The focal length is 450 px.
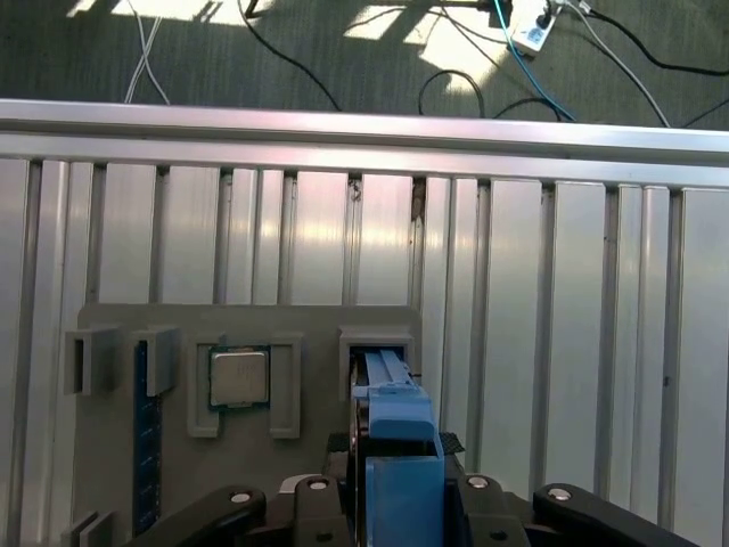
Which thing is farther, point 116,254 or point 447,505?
point 116,254

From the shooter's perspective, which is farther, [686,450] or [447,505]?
[686,450]

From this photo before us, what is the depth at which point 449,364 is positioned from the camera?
27.8 centimetres

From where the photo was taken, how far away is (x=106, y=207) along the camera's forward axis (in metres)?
0.280

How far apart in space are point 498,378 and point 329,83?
1.026 metres

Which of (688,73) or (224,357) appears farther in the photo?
(688,73)

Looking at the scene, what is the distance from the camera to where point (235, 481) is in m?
0.266

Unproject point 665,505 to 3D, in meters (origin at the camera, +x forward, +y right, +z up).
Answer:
(0.276, 0.188, -0.140)

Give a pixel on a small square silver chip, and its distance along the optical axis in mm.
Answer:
(239,377), 259 mm

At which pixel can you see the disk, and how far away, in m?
(402, 409), 0.135 m

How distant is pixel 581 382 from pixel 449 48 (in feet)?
3.504

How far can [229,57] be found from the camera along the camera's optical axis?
113.0 centimetres

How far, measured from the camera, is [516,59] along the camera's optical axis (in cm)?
112.8

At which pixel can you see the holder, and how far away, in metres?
(246,324), 0.268 metres

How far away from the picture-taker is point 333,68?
3.702 ft

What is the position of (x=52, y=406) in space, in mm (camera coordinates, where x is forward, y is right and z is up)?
(277, -191, -79)

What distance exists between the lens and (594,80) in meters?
1.131

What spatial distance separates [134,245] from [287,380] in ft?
0.418

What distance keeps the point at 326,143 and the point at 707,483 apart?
12.45 inches

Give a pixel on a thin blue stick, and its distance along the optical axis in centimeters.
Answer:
(141,446), 24.7 centimeters

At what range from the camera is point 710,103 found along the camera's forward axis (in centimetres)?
113.8
